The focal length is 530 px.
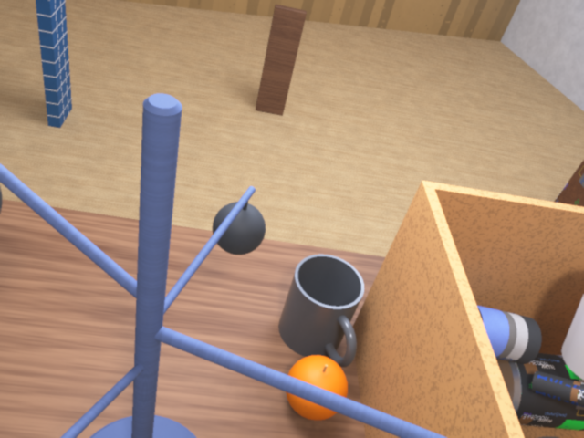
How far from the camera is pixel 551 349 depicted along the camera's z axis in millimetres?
631

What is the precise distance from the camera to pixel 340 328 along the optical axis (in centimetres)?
54.5

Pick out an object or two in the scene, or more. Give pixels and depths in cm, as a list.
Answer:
- mug (317, 319): 52.8 cm
- ball (241, 230): 37.6 cm

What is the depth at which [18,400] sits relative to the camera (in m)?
0.470

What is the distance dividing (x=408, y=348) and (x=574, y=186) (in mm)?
2174

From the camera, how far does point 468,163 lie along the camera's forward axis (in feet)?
8.760

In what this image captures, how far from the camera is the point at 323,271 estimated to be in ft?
1.911

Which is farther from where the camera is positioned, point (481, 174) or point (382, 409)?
point (481, 174)

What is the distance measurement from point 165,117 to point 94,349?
0.394 meters

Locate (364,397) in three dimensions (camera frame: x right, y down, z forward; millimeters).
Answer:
(73, 180, 534)

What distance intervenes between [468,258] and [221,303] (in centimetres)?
27.1

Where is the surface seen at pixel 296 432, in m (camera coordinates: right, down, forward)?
(0.004, 0.203, 0.504)

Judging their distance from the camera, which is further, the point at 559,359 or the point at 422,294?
the point at 559,359

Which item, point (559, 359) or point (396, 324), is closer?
point (396, 324)

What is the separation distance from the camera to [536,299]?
0.568 m

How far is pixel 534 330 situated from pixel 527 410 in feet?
0.265

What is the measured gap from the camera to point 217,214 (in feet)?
1.269

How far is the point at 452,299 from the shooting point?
382 millimetres
